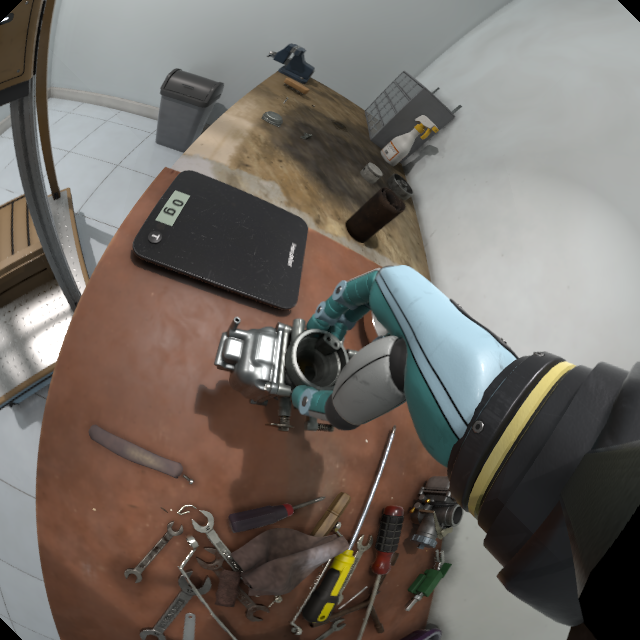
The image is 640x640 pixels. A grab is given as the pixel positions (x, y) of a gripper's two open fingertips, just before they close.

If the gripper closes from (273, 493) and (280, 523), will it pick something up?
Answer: Yes

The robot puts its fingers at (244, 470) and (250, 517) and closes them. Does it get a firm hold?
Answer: No

